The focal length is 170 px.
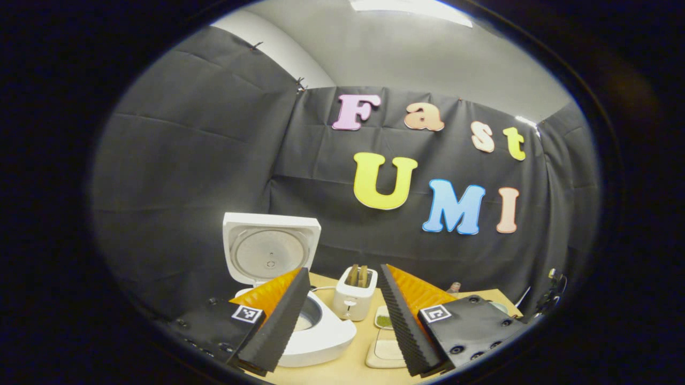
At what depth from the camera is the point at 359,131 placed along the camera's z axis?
2.899 ft

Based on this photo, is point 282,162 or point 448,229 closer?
point 448,229

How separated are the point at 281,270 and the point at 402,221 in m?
0.622

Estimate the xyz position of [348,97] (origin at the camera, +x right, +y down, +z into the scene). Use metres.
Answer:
(0.032, -0.707, 0.911)

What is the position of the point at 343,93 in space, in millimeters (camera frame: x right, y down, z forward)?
(2, -755, 923)

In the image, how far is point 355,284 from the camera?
52.5 centimetres

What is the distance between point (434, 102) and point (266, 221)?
42.58 inches

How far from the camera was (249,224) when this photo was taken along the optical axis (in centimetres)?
30.5

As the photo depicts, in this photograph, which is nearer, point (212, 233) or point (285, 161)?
point (212, 233)

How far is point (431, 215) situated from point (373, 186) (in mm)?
344

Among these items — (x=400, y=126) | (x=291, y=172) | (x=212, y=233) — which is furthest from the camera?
(x=291, y=172)

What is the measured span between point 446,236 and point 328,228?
63.8cm

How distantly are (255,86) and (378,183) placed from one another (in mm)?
965

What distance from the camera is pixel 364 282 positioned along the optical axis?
1.712 feet

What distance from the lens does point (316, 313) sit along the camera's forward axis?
0.370 meters

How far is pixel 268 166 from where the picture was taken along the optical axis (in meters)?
0.968

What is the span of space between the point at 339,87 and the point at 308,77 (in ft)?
3.567

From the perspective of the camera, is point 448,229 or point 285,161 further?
point 285,161

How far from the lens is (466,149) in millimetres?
711

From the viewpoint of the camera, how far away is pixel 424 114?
2.608 ft

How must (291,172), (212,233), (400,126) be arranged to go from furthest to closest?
1. (291,172)
2. (400,126)
3. (212,233)

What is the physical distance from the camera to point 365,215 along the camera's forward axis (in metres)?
0.863

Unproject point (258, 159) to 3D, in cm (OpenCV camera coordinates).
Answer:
(-49.2, -24.2, 88.5)
